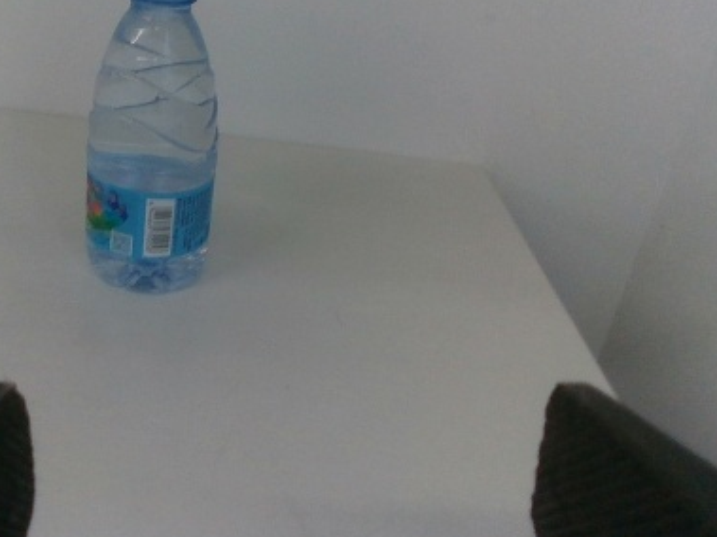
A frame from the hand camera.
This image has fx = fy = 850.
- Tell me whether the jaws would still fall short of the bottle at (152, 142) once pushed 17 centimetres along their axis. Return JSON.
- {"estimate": true}
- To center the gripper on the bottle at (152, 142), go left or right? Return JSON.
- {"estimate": "left"}
